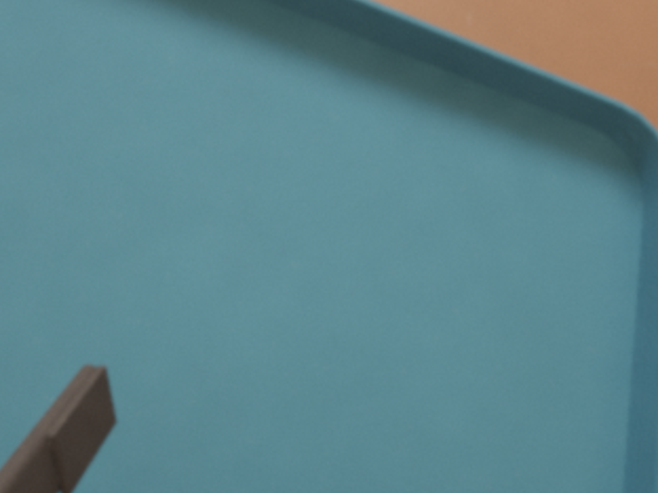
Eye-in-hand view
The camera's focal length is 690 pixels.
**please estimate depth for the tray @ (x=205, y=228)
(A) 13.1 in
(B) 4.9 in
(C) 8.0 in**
C

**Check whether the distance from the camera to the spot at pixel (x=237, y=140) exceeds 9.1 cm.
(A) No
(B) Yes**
B

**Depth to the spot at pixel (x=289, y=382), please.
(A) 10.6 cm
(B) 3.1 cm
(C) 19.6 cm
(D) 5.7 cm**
C

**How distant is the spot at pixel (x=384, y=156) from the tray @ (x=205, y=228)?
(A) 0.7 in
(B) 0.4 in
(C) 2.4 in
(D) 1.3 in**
C

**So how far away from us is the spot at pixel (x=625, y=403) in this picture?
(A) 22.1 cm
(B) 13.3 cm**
A

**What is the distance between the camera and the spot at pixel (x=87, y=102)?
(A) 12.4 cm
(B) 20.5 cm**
B

